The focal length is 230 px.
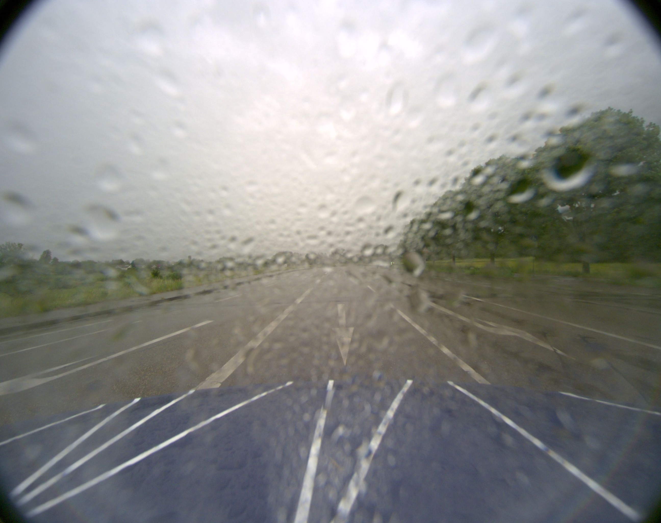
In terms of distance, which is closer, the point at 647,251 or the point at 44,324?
the point at 44,324

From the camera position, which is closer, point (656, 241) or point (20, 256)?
point (20, 256)

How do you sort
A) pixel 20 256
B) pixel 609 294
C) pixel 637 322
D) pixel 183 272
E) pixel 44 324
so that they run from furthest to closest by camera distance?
pixel 183 272, pixel 20 256, pixel 609 294, pixel 44 324, pixel 637 322

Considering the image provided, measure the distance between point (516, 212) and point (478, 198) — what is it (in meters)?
6.57

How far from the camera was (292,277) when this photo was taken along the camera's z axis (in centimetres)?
2491

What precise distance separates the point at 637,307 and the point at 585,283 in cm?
740

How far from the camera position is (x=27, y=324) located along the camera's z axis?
8.50 metres

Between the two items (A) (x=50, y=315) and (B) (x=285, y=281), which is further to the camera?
(B) (x=285, y=281)

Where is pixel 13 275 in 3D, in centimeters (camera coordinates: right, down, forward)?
(-3769, 137, 2746)

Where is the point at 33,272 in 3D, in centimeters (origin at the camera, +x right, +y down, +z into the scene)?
(-3788, 108, 2944)

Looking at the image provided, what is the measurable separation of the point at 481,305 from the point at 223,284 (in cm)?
1788

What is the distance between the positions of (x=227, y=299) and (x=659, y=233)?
58.5 metres

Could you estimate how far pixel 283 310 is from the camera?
8258 mm

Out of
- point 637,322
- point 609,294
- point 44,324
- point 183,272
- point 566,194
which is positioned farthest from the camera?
point 183,272

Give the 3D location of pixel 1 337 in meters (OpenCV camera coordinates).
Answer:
(-9.51, 2.11, 6.69)

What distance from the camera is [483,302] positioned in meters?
8.49

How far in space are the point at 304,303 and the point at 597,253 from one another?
6261 cm

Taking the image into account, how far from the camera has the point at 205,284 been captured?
18041 mm

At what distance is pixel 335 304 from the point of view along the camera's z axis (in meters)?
8.93

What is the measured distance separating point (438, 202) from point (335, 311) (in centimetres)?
3369

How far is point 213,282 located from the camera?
62.8 ft

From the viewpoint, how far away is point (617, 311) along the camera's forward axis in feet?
22.5

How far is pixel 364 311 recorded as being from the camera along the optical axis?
24.8 feet
